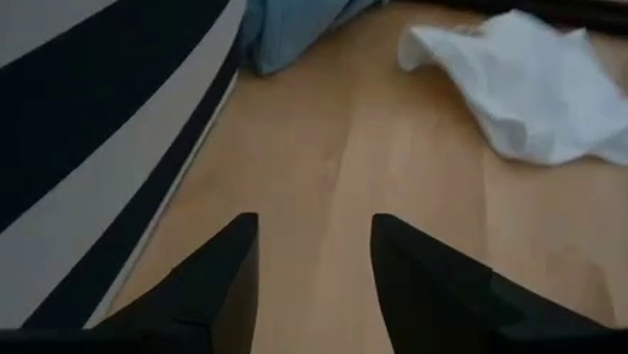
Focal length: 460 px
Q: How far is the spot at pixel (472, 184) from where the picture was taken? A rough figure will do.
A: From where the picture was taken, the spot at pixel (472, 184) is about 0.43 metres away.
Q: How far is the spot at pixel (617, 26) from where the picture was taken? A rough figure will do.
A: From where the picture was taken, the spot at pixel (617, 26) is about 0.64 metres away.
Q: How far is the spot at pixel (297, 202) from where the picture was taken? A rough figure will do.
A: From where the picture was taken, the spot at pixel (297, 202) is about 0.40 metres away.
Q: How far is the spot at pixel (486, 134) from where the picture was taken? A rough figure will do.
A: From where the picture was taken, the spot at pixel (486, 134) is about 0.48 metres away.
Q: How far is the spot at pixel (145, 76) from where the picture was taken? A rough figure will do.
A: From where the picture was taken, the spot at pixel (145, 76) is about 0.23 metres away.
Q: How far is the spot at pixel (249, 142) from where the picture was taken? A rough figure will do.
A: From where the picture was taken, the spot at pixel (249, 142) is about 0.44 metres away.
Q: Find the depth of the spot at pixel (378, 172). A rough figure will do.
A: The spot at pixel (378, 172) lies at roughly 0.43 metres from the camera.
Q: Find the real distance, not the image one, between the spot at pixel (486, 134) and the spot at pixel (145, 76). A rough figure will do.
A: The 3D distance between the spot at pixel (486, 134) and the spot at pixel (145, 76) comes to 0.36 metres.
